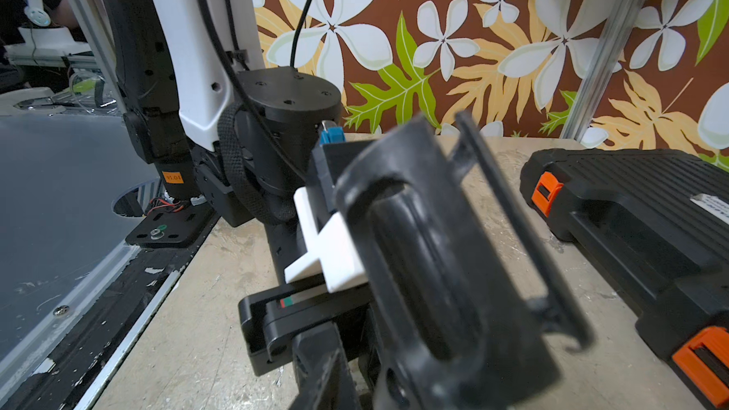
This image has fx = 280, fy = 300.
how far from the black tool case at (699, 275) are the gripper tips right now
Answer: 30 centimeters.
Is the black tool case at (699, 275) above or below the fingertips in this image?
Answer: Above.
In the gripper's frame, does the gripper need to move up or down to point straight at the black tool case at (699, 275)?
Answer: Down.
